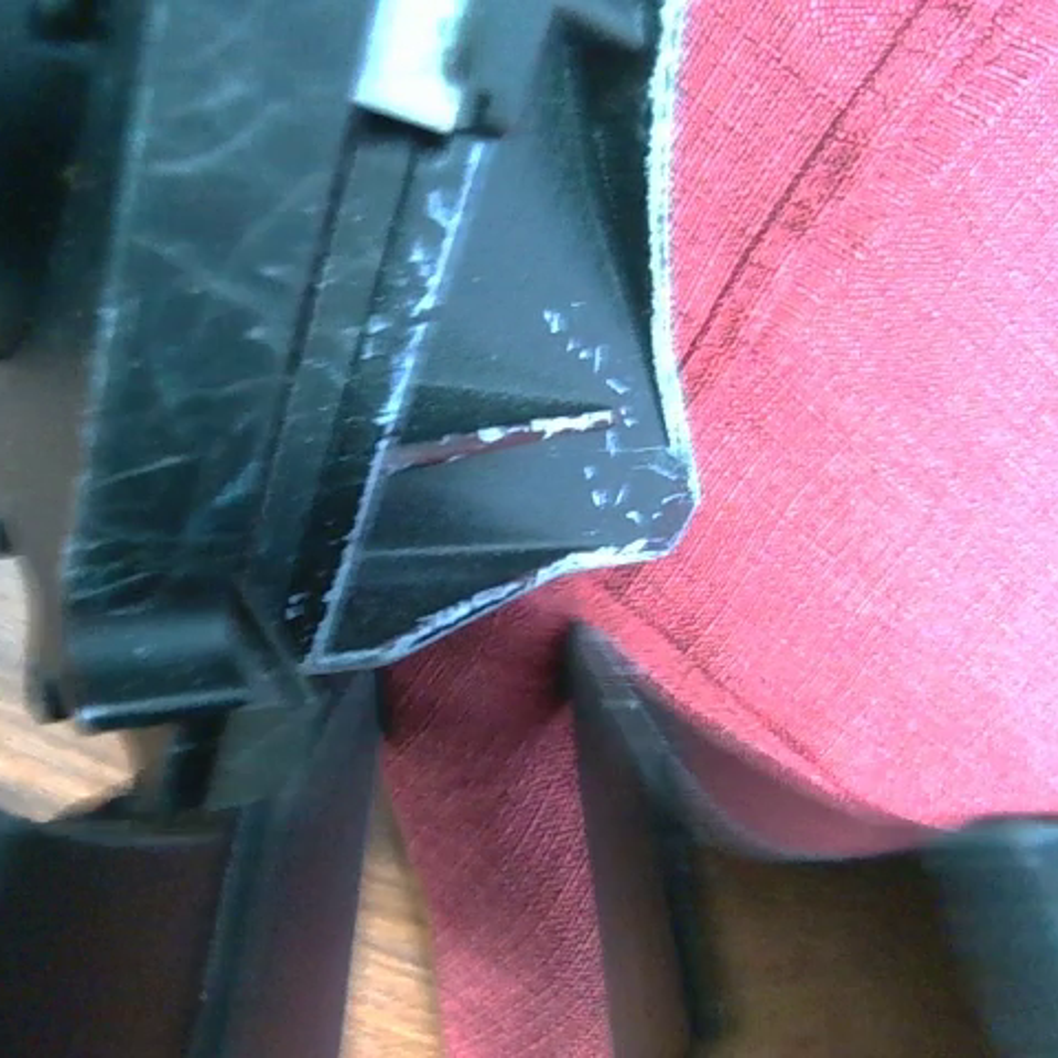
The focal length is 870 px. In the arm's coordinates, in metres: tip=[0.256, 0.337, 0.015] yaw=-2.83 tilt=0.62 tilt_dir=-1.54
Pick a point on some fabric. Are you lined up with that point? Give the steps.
Fabric: pixel (907, 611)
Spot straight below the gripper: (466, 633)
Offset right in the image ≈ 0.090 m
Offset up in the image ≈ -0.003 m
Image right, in the arm's axes = (cos(yaw), sin(yaw)) = (cos(-2.83), sin(-2.83)) = (-0.952, -0.307)
Image up, in the arm's axes = (-sin(yaw), cos(yaw)) = (0.307, -0.952)
Move = offset right × image right + offset up × image up = 0.090 × (-0.952, -0.307) + (-0.003) × (0.307, -0.952) = (-0.087, -0.025) m
New position = tip + move = (0.256, 0.337) + (-0.087, -0.025) = (0.169, 0.312) m
Length of the move = √((-0.087)² + (-0.025)²) = 0.091 m
Lined up (within 0.02 m)? 0.091 ≥ 0.02, so no
